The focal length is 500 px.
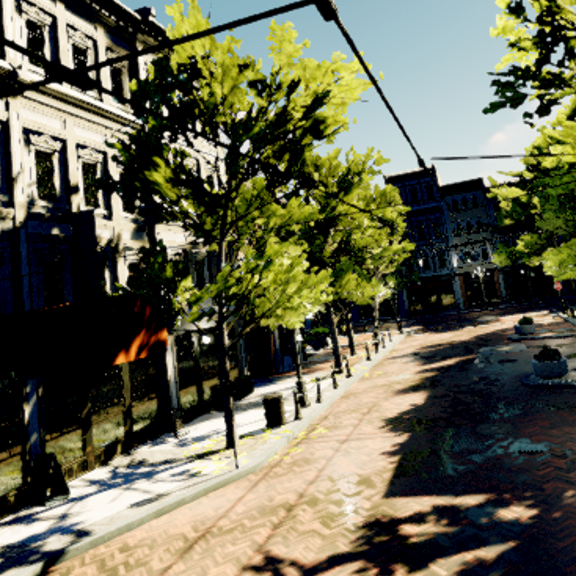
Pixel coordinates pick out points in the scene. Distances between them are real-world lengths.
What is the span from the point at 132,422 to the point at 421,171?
40.1 metres

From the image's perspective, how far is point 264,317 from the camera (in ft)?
47.0

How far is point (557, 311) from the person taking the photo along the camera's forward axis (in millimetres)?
33108

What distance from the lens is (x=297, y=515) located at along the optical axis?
9676 mm

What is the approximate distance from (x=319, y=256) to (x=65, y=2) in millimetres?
12419

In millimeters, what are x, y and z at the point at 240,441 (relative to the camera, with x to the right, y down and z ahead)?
(-1162, 4025, 14521)

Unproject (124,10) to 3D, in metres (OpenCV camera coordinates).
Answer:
(-5.47, -9.44, 16.52)

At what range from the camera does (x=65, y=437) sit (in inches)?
550

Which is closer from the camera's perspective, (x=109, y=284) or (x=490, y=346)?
(x=109, y=284)

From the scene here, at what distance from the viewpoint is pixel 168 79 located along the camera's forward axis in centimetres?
1244

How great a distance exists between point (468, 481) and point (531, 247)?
24.3m

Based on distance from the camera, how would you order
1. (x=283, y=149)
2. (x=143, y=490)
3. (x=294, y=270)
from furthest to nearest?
(x=294, y=270), (x=283, y=149), (x=143, y=490)

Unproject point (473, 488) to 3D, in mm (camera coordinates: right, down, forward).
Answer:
(3367, 3530, 9267)

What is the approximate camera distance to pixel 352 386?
2020 centimetres

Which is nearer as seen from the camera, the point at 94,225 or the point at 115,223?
the point at 94,225

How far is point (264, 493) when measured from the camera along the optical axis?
36.2 ft

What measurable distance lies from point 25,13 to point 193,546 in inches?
542

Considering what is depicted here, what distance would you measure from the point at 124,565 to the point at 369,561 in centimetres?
407

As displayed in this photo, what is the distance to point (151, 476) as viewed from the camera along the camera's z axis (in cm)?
1312

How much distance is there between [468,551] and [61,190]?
42.6 feet

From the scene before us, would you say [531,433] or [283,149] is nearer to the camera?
[531,433]

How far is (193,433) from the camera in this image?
16577 millimetres

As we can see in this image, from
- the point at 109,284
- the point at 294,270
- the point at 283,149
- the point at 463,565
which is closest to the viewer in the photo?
the point at 463,565
